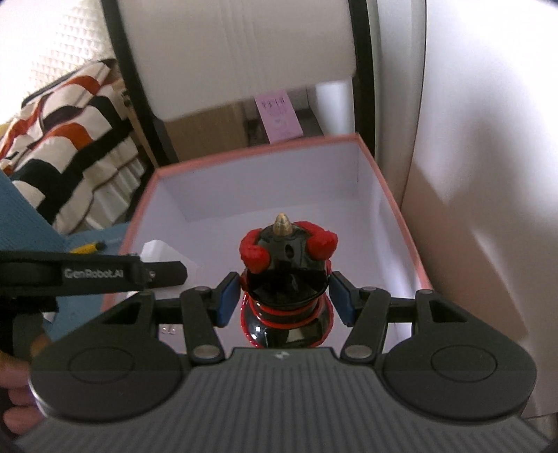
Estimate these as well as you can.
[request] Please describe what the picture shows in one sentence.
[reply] A gripper with black jaws and blue tips is positioned around a dark object with red parts, above a white surface with pinkish edges.
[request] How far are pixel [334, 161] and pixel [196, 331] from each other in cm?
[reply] 32.1
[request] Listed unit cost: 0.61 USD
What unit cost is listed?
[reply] The listed unit cost is 0.61 USD.
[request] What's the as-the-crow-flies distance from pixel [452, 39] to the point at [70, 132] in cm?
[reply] 94.2
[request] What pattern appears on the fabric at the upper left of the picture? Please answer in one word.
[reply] Striped
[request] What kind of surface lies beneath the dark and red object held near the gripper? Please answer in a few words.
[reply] A plain white surface
